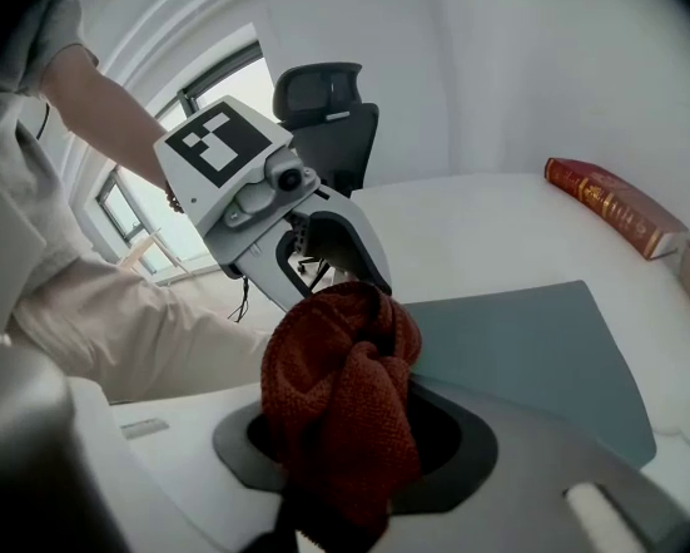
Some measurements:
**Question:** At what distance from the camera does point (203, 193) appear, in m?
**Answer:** 0.093 metres.

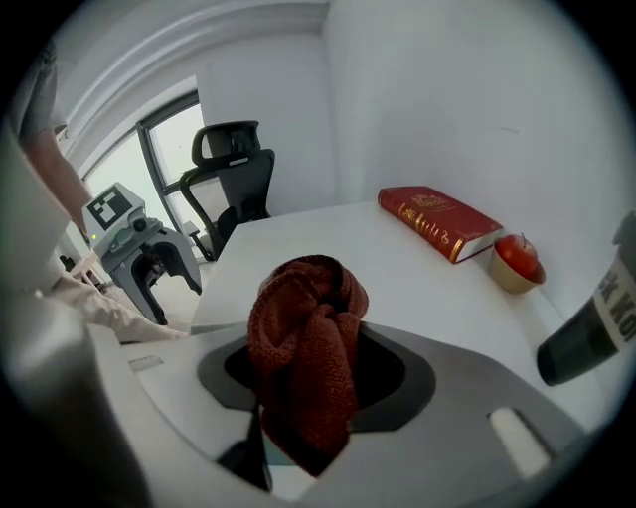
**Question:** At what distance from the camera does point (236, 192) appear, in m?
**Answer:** 0.803 metres.

